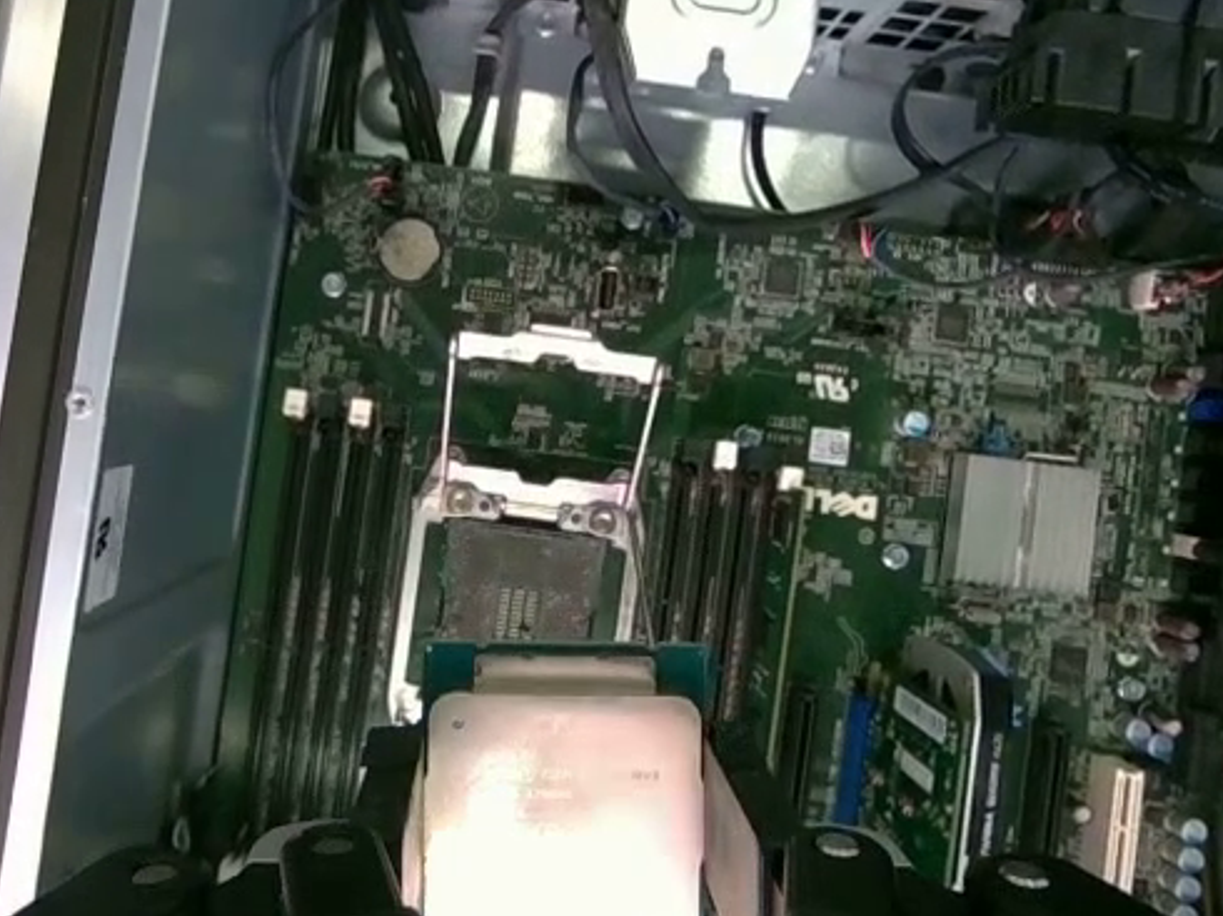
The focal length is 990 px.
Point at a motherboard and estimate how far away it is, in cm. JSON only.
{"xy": [869, 467], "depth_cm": 32.5}
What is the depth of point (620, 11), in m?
0.25
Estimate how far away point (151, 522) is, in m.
0.24
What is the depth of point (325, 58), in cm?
34.6
